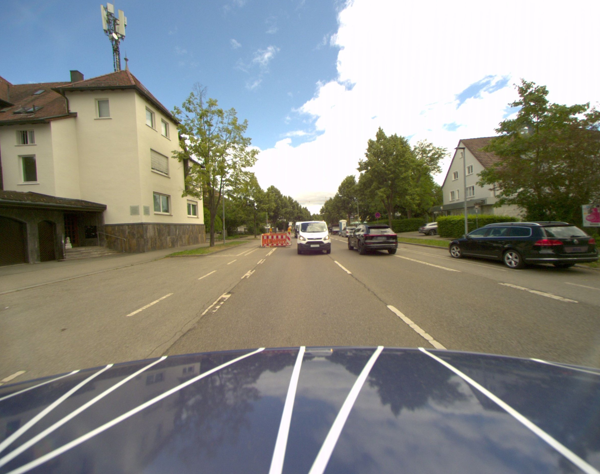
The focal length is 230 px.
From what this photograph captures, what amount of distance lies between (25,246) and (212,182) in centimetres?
1008

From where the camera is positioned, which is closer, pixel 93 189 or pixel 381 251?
pixel 381 251

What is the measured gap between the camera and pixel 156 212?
58.4 ft

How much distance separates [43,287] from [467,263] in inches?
605

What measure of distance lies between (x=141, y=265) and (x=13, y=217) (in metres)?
6.91

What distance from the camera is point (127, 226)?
15.3 m

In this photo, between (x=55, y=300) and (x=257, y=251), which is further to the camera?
(x=257, y=251)

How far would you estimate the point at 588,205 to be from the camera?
1156cm

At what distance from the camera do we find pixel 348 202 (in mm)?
44686

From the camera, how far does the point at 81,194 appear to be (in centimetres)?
1536

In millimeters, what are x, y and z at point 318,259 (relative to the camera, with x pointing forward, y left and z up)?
(12258, -1025, -1166)

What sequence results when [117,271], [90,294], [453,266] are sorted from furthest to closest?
[117,271], [453,266], [90,294]

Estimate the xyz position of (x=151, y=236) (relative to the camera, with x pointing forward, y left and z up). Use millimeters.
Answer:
(16164, 10225, 67)

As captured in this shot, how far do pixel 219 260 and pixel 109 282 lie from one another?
5.09m

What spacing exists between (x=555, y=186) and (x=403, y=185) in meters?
10.6

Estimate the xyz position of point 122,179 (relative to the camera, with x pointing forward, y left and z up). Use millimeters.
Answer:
(15251, 11659, 3762)

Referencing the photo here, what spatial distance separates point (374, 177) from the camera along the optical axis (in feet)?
74.2

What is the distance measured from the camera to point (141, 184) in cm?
1546

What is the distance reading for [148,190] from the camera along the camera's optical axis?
1611 centimetres

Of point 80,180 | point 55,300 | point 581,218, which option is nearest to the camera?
point 55,300

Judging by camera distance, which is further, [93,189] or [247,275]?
[93,189]

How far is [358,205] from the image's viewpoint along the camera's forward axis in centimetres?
3890

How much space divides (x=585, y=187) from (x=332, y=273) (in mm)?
11639
